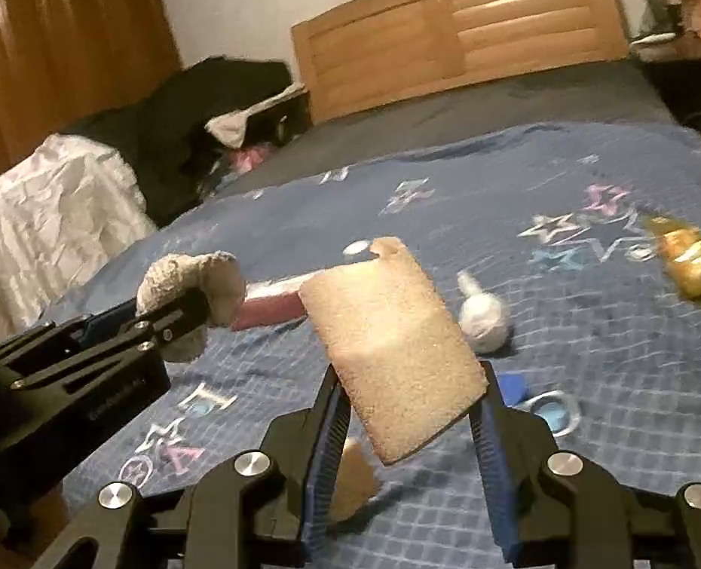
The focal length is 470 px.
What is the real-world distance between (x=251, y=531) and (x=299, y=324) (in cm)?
47.6

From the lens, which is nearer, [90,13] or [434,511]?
[434,511]

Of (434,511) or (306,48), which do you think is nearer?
(434,511)

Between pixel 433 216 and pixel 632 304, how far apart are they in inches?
15.93

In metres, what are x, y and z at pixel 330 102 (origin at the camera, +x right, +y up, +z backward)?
(-0.114, 0.889, -2.168)

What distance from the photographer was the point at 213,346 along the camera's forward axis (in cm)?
57.0

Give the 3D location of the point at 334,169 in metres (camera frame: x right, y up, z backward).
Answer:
(-0.049, 0.325, -1.293)

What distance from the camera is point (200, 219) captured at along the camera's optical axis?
1.31 metres

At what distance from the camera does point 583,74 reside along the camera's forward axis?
54.20 inches

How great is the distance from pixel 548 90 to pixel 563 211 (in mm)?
1010

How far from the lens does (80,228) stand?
148.0 cm

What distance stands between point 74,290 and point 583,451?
125.6 cm

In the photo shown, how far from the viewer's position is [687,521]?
5.3 centimetres

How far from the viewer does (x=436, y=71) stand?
1.86m

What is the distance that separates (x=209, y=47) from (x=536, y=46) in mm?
1833

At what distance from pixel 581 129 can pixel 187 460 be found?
2.785 feet

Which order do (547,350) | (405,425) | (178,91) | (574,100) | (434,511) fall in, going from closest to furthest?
(405,425)
(434,511)
(547,350)
(574,100)
(178,91)

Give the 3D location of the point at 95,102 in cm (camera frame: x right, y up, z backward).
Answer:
(-135.6, 90.7, -201.6)

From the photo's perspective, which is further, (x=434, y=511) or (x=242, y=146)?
(x=242, y=146)

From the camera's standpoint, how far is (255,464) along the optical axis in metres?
0.08

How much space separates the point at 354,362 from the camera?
10.9 centimetres

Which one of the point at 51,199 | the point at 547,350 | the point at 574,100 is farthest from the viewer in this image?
the point at 51,199

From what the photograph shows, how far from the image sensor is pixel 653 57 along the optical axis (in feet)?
3.44
